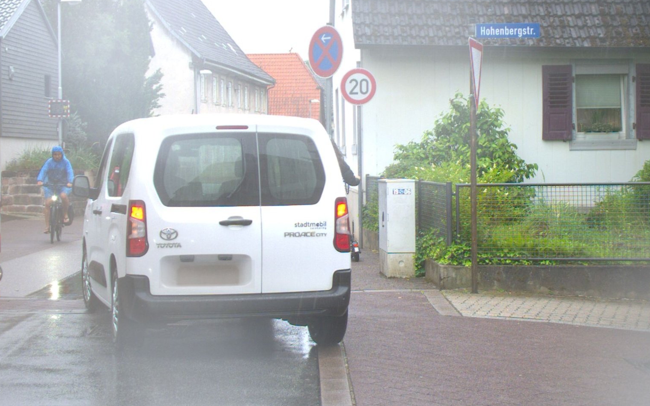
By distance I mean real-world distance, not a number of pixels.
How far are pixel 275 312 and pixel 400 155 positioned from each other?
14.2 metres

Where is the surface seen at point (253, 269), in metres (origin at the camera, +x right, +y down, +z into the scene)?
(-0.51, 0.48, 10.58)

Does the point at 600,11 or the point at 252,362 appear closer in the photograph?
the point at 252,362

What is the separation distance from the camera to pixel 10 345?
37.0 feet

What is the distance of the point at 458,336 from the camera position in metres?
12.2

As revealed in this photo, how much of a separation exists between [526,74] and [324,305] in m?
14.6

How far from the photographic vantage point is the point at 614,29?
2460cm

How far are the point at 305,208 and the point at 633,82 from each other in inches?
607

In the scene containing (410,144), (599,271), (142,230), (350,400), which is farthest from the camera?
(410,144)

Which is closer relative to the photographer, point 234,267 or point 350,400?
point 350,400

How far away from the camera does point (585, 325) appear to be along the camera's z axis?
524 inches

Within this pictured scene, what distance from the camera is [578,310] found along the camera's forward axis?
1415 centimetres

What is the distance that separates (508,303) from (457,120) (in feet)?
31.0

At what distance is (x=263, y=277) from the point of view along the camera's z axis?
1062 cm

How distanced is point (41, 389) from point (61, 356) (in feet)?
0.97

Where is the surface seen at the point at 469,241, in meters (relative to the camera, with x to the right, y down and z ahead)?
(1.51, 0.39, 15.38)

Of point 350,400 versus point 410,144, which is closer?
point 350,400

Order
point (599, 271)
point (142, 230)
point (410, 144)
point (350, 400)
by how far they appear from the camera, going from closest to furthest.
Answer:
1. point (350, 400)
2. point (142, 230)
3. point (599, 271)
4. point (410, 144)

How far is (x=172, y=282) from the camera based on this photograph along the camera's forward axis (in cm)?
1050

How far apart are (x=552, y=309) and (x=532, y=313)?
0.40 metres

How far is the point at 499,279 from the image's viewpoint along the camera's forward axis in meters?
15.2

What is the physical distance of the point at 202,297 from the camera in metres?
10.5

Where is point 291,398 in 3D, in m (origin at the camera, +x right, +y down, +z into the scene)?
(-0.24, 1.38, 10.43)
